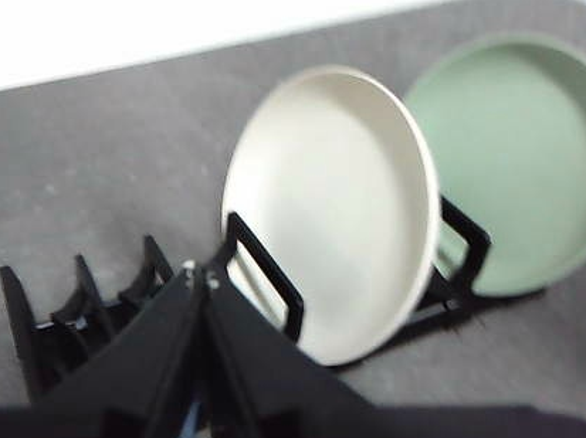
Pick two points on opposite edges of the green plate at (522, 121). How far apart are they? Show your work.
Physical span ≈ 19.4 cm
Edge pixels: (490, 37), (574, 268)
Span in pixels = √((574 − 490)² + (268 − 37)²) = 246 px
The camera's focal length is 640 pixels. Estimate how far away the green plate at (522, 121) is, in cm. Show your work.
Distance = focal length × physical span / span in pixels = 640 × 19.4 / 246 = 50.5 cm
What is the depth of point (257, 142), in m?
0.51
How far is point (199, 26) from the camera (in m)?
0.87
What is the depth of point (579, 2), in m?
1.01
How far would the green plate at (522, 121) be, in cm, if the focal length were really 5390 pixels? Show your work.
Distance = focal length × physical span / span in pixels = 5390 × 19.4 / 246 = 425.1 cm
